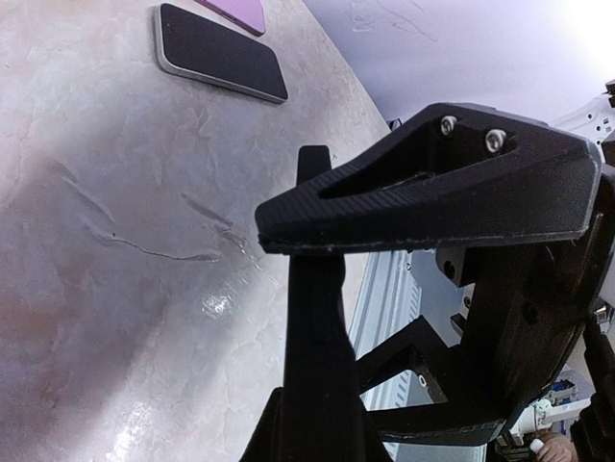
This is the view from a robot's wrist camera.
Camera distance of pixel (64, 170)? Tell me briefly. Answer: About 14.1 centimeters from the camera.
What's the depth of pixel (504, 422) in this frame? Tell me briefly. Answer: Maybe 9.9 centimeters.
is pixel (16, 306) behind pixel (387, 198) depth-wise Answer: yep
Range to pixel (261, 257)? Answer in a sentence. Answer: I'd say 23.8 centimeters.
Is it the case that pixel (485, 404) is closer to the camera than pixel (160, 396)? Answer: yep
